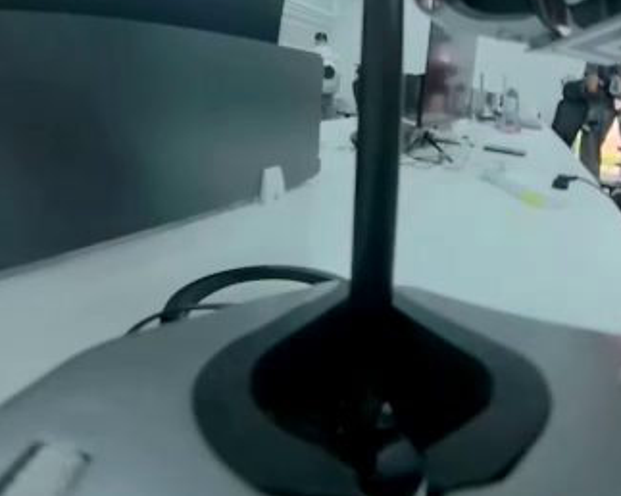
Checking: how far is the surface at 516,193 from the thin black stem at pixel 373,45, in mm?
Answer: 615 millimetres
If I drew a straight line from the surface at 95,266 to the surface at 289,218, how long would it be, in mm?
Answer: 267 millimetres
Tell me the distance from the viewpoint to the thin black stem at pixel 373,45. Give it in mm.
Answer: 69 millimetres
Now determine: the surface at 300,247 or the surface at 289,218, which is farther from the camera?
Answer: the surface at 289,218
